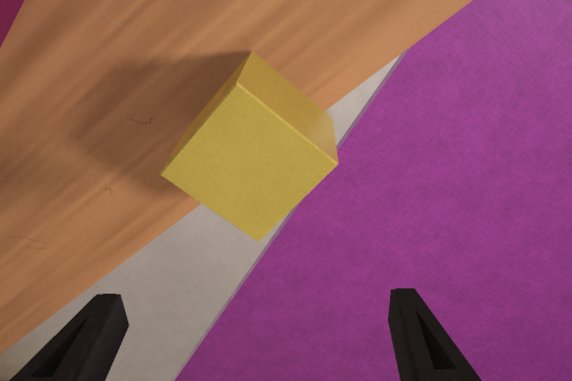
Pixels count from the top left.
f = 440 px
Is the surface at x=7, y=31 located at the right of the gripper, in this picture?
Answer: nope
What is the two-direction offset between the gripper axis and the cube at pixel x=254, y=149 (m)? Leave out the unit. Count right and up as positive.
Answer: (-0.004, 0.010)
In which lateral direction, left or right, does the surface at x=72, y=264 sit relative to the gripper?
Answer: left
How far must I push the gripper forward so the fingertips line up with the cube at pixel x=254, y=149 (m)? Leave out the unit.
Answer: 0.044
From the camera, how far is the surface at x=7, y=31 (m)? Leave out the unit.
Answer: 0.137
